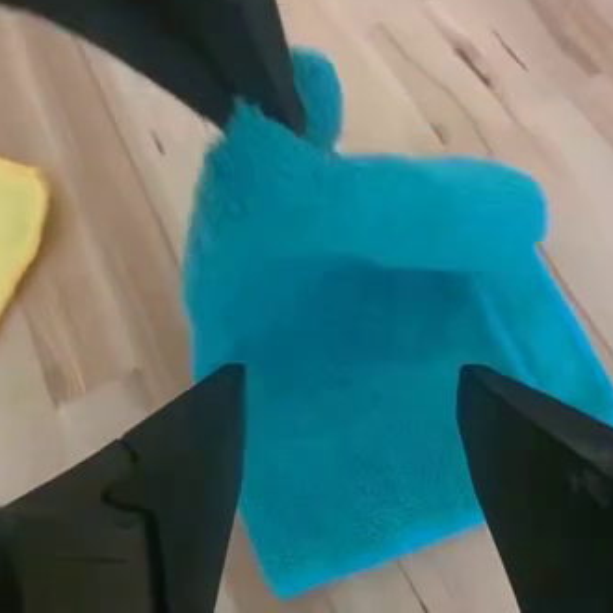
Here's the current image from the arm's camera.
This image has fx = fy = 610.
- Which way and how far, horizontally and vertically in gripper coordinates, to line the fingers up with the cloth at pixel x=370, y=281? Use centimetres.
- The alignment correction needed for the cloth at pixel x=370, y=281 in the gripper's own frame is 2.0 cm right and 3.3 cm down.
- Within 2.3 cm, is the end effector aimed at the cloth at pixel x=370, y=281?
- nope
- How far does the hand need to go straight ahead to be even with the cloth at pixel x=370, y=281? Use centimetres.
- To be level with the cloth at pixel x=370, y=281, the gripper must still advance 14.2 cm.
